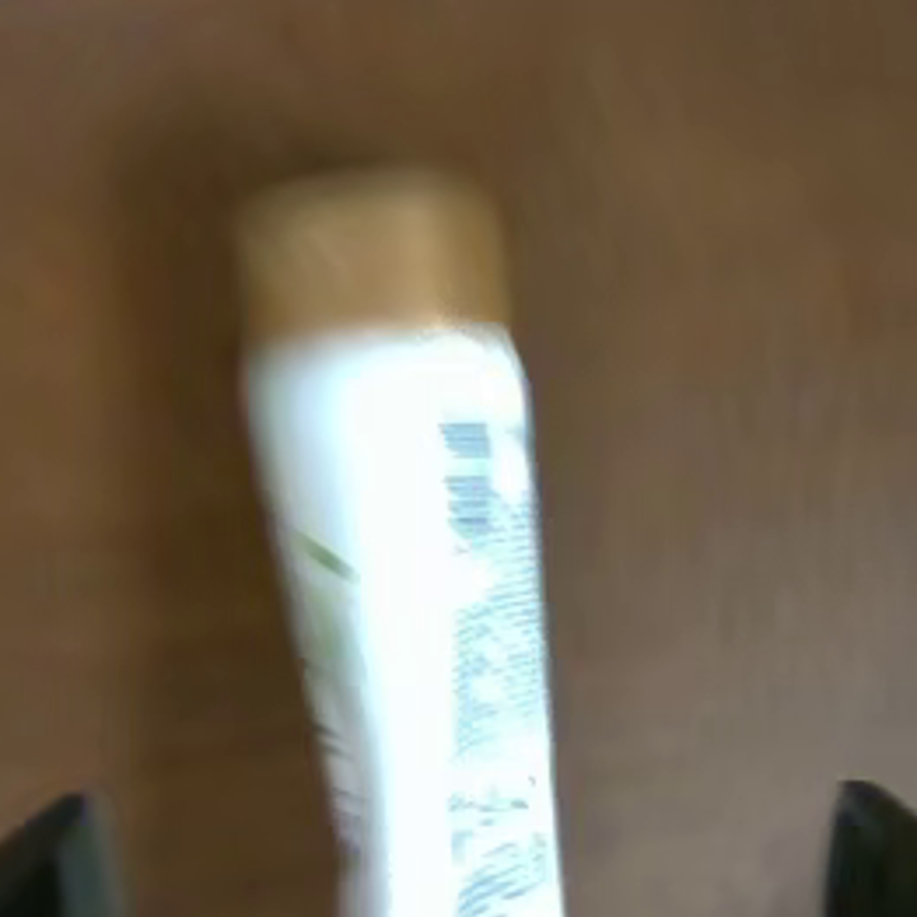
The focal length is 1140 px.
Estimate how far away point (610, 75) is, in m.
0.241
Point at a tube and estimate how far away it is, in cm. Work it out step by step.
Position in the image: (383, 362)
Edges: (294, 638), (539, 618)
Size in pixels = √((539 - 294)² + (638 - 618)²) = 246 px
Actual size ≈ 3.9 cm
Depth = focal length × actual size / size in pixels = 1140 × 3.9 / 246 = 18.1 cm
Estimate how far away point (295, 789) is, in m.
0.221
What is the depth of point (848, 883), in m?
0.088
